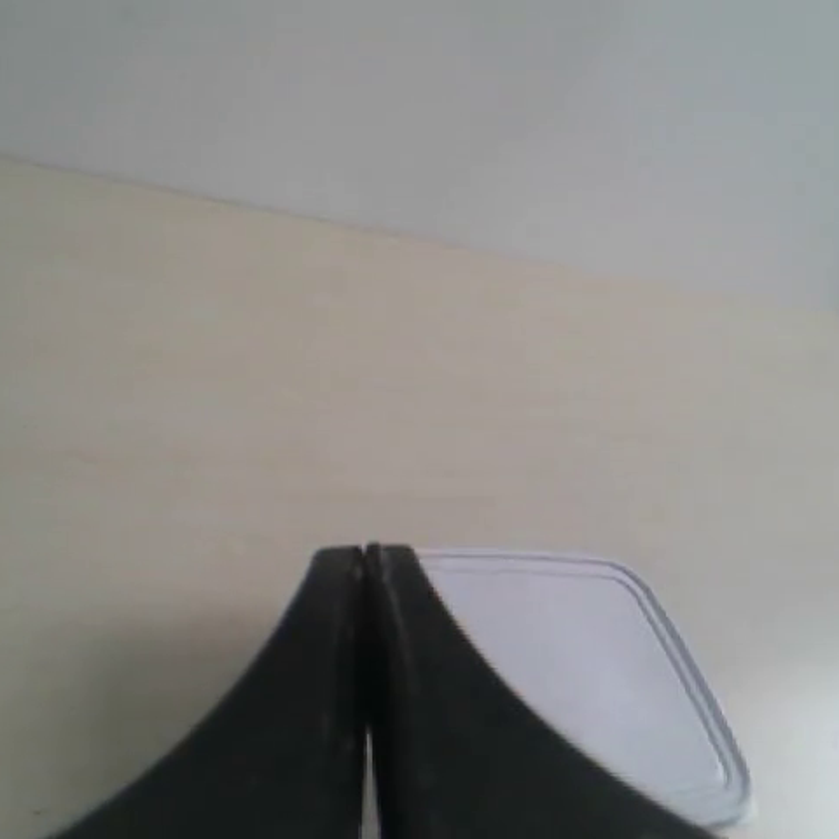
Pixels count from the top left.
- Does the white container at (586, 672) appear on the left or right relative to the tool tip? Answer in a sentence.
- Pretty sure it's right.
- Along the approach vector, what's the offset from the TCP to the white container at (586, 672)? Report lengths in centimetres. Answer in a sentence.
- It's 27.7 cm.
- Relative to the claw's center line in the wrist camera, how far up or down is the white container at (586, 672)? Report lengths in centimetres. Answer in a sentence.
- It's 23.6 cm down.
